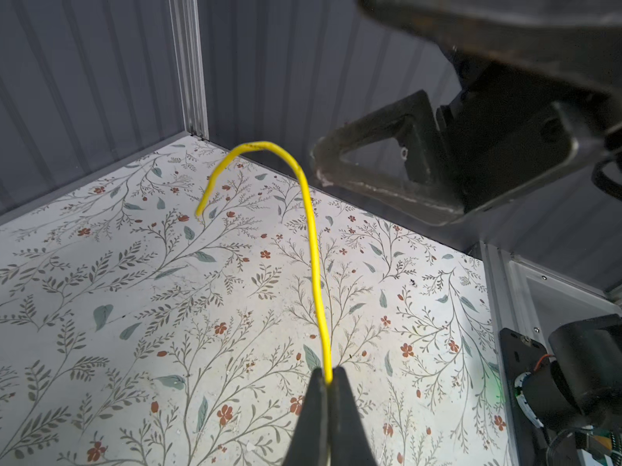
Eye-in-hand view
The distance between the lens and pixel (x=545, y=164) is 0.086 metres.
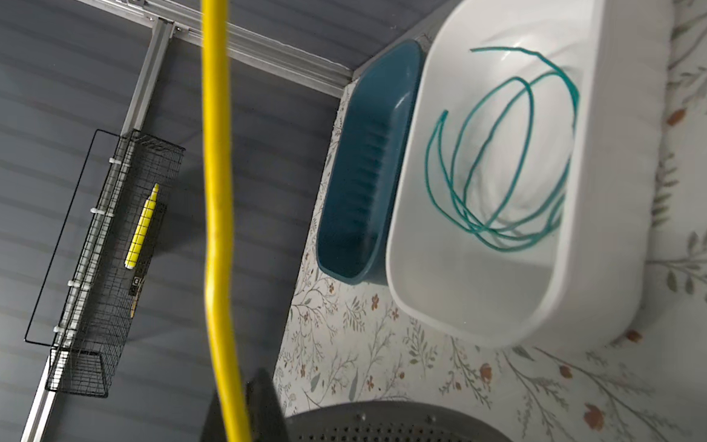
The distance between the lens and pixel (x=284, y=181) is 0.805 metres.
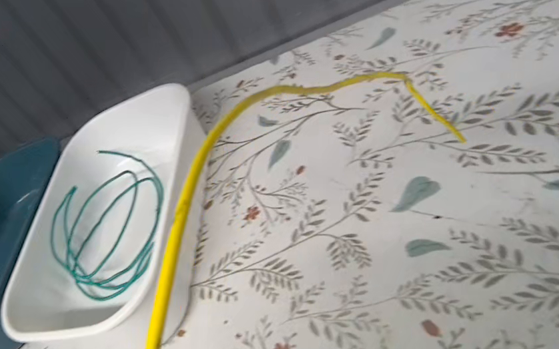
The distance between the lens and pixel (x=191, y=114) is 0.394 metres.
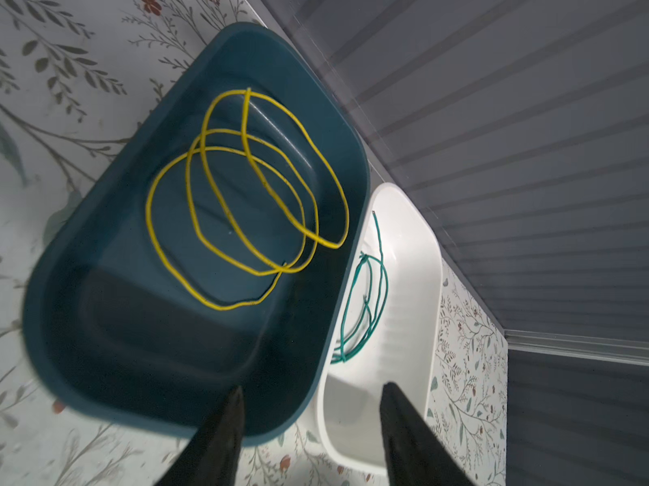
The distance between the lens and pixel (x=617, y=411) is 0.614 metres.
